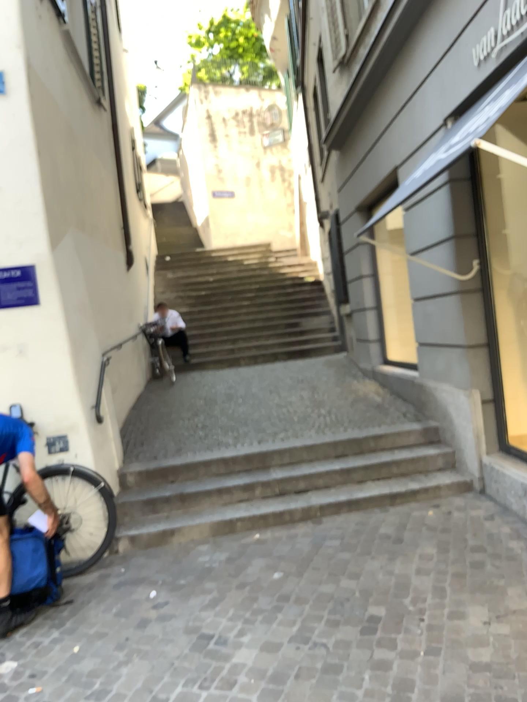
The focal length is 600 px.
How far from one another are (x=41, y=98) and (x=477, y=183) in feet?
10.7

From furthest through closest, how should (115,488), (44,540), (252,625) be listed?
1. (115,488)
2. (44,540)
3. (252,625)

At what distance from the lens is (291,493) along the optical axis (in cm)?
455

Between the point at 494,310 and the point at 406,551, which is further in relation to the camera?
the point at 494,310

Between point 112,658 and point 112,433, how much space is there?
7.08 feet

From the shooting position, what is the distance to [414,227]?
456cm

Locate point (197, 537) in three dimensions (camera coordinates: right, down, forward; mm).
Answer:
(-470, 1325, 4191)

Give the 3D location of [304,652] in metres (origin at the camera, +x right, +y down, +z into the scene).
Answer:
(0.18, 1.35, 2.66)

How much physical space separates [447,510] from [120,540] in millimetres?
2263

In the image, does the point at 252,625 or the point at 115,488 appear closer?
the point at 252,625

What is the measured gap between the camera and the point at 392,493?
4.46m

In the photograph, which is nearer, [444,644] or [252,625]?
[444,644]

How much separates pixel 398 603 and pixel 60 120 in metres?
4.28

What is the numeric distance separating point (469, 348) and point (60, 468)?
3.08 meters

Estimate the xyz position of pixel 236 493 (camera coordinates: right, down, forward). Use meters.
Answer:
(-0.22, 1.10, 4.53)

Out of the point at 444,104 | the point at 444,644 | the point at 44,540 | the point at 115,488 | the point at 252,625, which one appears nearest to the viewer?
the point at 444,644

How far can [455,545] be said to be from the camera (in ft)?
11.7

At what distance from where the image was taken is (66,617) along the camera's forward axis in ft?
10.7

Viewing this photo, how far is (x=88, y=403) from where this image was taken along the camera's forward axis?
14.3ft

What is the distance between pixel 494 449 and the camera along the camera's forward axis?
4.29m

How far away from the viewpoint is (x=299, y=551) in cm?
377

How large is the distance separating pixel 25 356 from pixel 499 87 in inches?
129

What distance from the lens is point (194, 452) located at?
4867 mm
